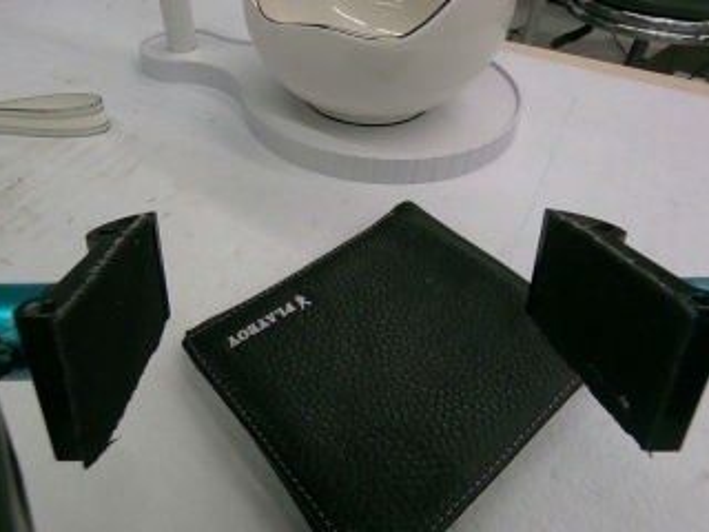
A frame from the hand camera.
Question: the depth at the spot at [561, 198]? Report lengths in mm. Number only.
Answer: 248

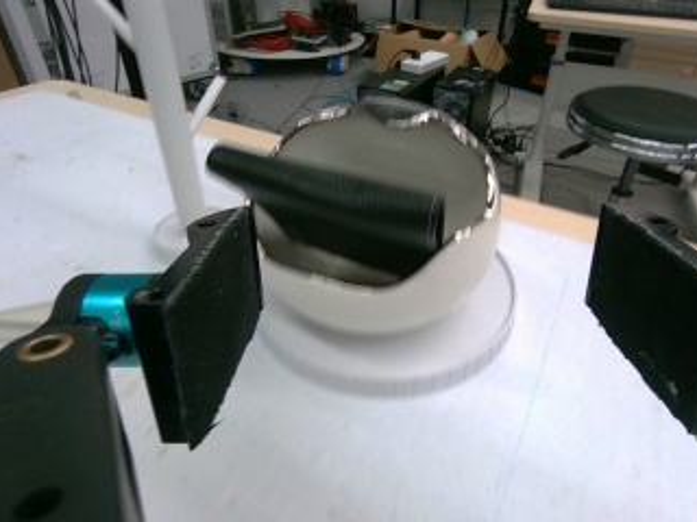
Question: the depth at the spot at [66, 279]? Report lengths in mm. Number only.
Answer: 327

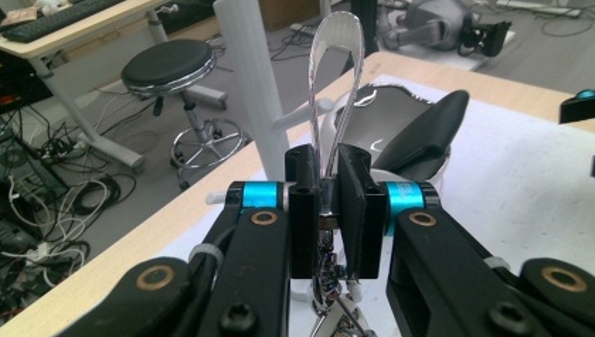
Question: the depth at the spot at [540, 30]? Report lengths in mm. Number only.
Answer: 1801

